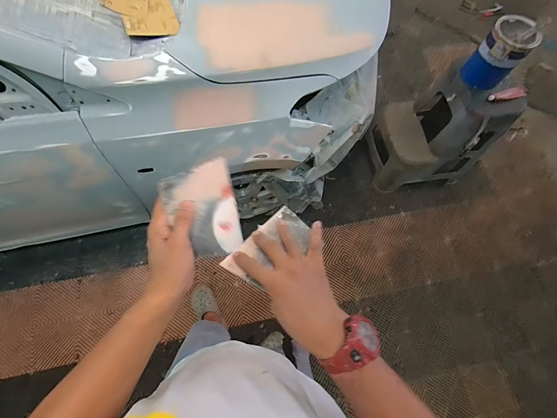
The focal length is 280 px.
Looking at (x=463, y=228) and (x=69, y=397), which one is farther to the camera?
(x=463, y=228)

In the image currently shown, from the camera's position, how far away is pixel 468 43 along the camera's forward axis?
202.2 centimetres

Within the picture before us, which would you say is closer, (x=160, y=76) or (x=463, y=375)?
(x=160, y=76)

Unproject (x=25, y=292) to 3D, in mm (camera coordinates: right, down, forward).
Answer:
(-1287, 425, 1402)

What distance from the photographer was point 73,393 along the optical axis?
1.025ft

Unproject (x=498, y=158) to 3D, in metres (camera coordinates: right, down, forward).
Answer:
(1.469, -0.339, 1.869)

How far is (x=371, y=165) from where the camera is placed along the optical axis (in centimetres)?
165.9

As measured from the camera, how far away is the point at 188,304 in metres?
1.447

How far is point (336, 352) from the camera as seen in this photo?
338 mm

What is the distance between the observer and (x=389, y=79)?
2.004m

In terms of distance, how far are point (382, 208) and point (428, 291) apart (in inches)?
19.92

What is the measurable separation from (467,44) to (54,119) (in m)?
2.535

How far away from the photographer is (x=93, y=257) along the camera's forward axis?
5.205 feet

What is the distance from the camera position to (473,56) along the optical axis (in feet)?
3.694

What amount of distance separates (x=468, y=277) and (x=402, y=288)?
373 mm

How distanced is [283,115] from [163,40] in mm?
391

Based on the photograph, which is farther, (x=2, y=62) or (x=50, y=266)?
(x=50, y=266)

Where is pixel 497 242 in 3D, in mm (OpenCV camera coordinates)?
(1294, 197, 1653)

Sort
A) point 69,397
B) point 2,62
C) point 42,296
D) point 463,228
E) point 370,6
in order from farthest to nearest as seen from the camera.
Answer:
point 463,228
point 42,296
point 370,6
point 2,62
point 69,397

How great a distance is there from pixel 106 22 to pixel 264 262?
780 mm

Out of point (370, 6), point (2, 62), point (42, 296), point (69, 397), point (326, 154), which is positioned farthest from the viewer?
point (42, 296)

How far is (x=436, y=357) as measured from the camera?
1.325m

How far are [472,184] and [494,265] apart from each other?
0.466 meters
